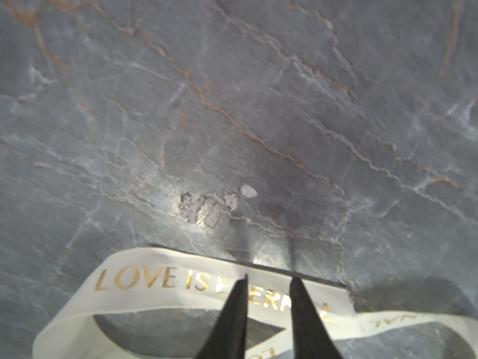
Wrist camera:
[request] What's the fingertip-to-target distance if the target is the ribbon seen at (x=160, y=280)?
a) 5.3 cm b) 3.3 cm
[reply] a) 5.3 cm
